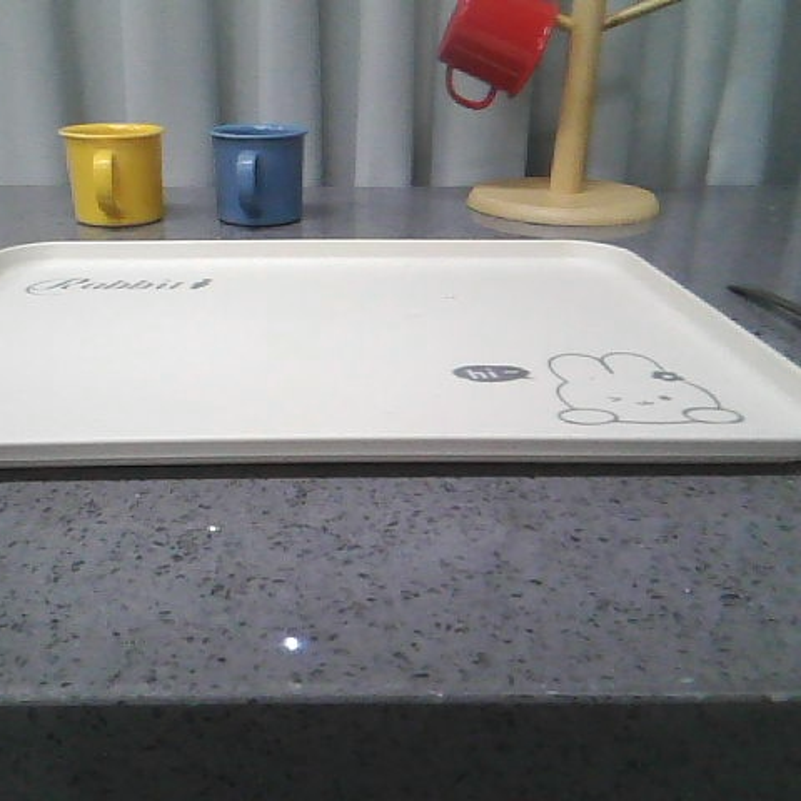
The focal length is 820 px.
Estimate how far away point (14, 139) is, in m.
0.760
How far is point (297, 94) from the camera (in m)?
0.745
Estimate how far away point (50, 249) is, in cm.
50.4
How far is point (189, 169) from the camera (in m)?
0.771
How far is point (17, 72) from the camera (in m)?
0.737
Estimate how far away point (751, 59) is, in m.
0.731
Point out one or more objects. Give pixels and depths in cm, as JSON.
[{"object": "red enamel mug", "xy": [498, 44], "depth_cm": 61.0}, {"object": "cream rabbit serving tray", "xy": [696, 376], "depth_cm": 34.7}, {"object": "wooden mug tree stand", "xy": [569, 197], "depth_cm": 66.6}, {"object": "yellow enamel mug", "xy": [117, 169], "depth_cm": 59.1}, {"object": "blue enamel mug", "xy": [261, 171], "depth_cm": 59.7}]
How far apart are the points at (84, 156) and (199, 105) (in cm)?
20.1
